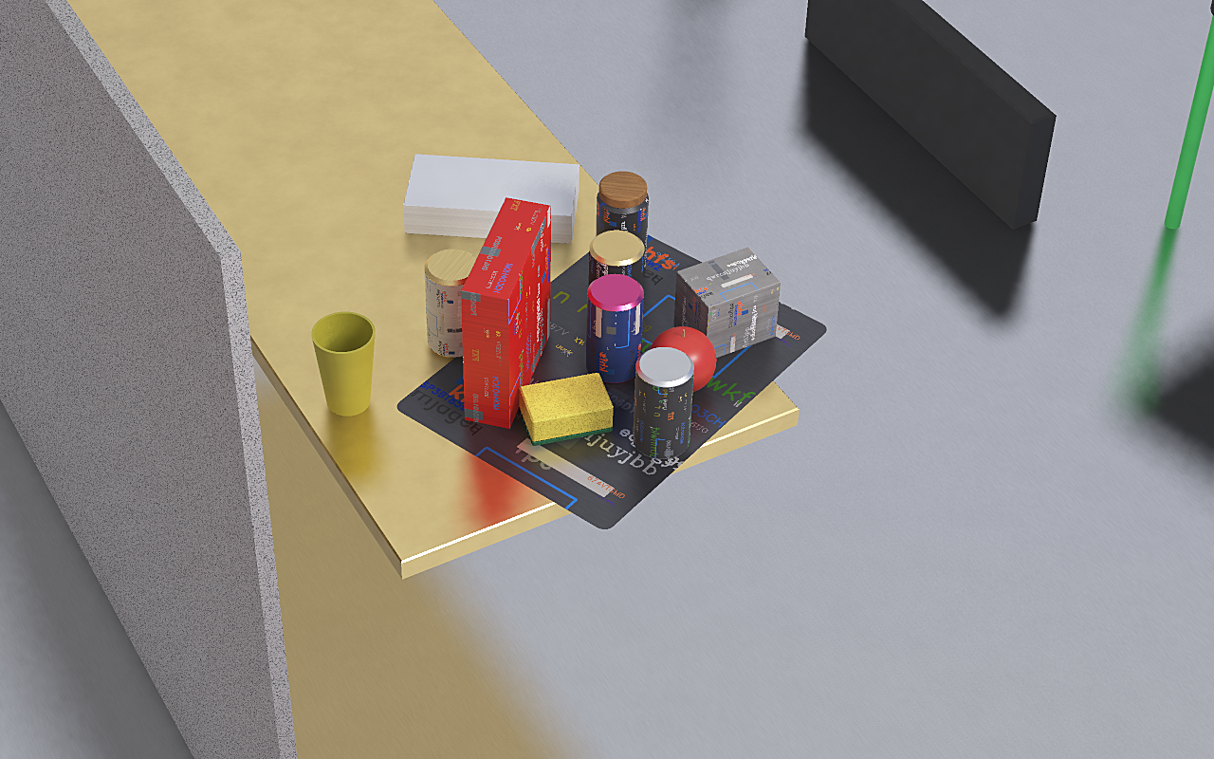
Could you tell me how far apart the cup seen at x=345, y=360 and the sponge seen at x=565, y=409 really are?
Answer:
0.26 m.
Estimate how far from the lens the cup seen at x=345, y=360 is.
Answer:
2.65 m.
Give me the depth of the can seen at x=614, y=327.
Answer:
2.71 m.
